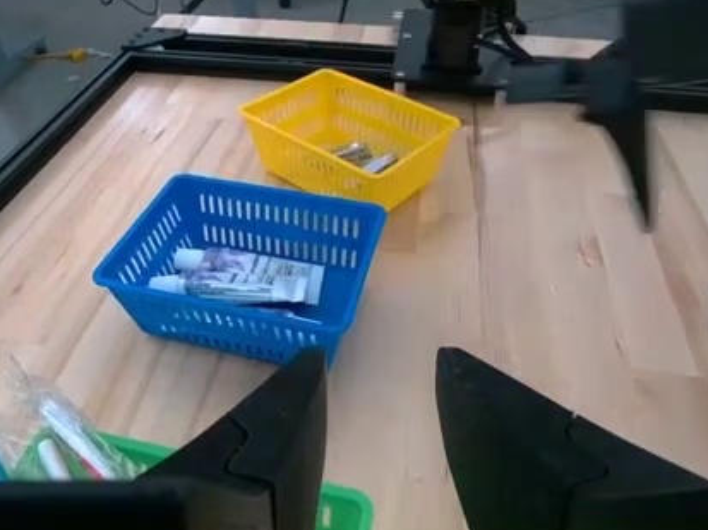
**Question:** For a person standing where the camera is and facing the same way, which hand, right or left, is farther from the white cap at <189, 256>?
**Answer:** Right

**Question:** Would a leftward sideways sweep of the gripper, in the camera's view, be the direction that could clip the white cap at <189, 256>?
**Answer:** Yes

